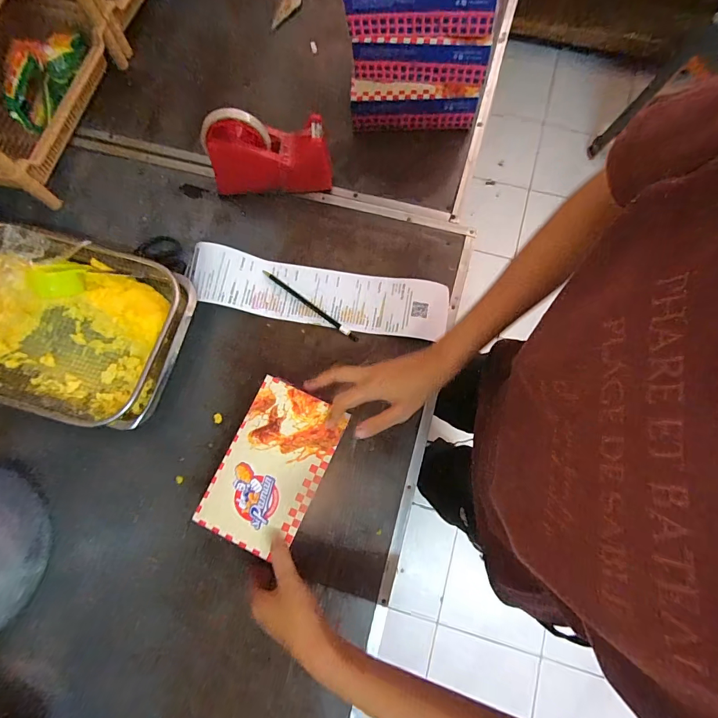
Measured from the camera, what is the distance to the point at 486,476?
16.36 inches

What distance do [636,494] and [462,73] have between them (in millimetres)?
543

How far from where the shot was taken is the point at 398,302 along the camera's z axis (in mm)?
518

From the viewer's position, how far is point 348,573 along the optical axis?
453 millimetres

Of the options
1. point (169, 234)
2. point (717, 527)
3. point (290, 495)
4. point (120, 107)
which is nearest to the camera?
point (717, 527)

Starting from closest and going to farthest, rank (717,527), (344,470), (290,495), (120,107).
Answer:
(717,527), (290,495), (344,470), (120,107)

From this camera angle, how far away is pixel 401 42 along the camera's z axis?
0.49 meters

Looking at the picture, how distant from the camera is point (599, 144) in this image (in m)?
1.39

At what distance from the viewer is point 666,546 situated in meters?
0.18

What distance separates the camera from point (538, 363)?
304 millimetres

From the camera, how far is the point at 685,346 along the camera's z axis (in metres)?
0.19

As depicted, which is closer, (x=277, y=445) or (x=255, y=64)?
(x=277, y=445)

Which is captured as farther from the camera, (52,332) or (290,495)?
(52,332)

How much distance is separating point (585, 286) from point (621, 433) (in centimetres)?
10.1

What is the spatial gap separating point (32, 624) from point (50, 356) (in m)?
0.32

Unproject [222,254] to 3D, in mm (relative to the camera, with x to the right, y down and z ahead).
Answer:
(-182, -138, 525)

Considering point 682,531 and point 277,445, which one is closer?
point 682,531

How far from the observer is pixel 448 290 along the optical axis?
0.52m

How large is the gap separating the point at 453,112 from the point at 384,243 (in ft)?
0.69

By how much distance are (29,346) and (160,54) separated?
1.784ft

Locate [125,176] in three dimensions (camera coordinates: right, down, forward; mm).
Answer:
(-350, -274, 592)

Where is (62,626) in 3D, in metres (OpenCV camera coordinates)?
(-0.354, 0.320, 0.472)

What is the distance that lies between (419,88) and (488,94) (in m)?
0.12
